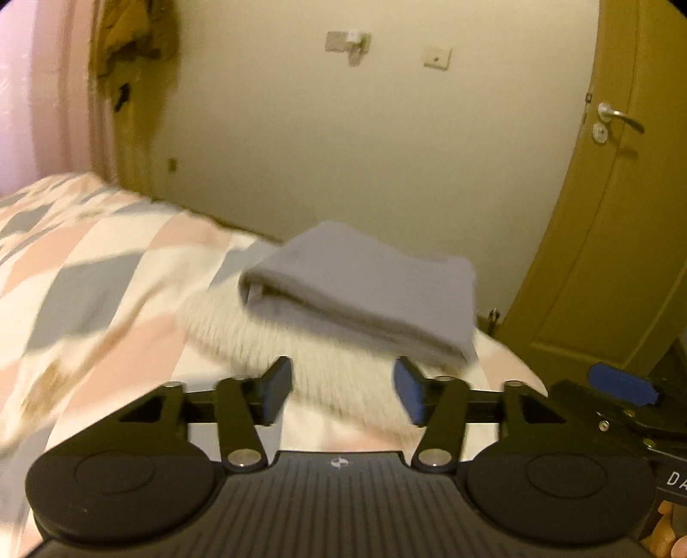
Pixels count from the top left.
Judging by eye, the spot at pixel (x=74, y=204) is 541 millimetres from the camera.
The spot at pixel (x=473, y=160) has a depth from the camera of 1027 millimetres.
The camera's distance to the spot at pixel (x=418, y=125) is greater than its distance to the spot at pixel (x=355, y=280) by 753 millimetres.
In this photo, of the spot at pixel (x=133, y=58) and the spot at pixel (x=292, y=309), the one closer to the camera is the spot at pixel (x=292, y=309).
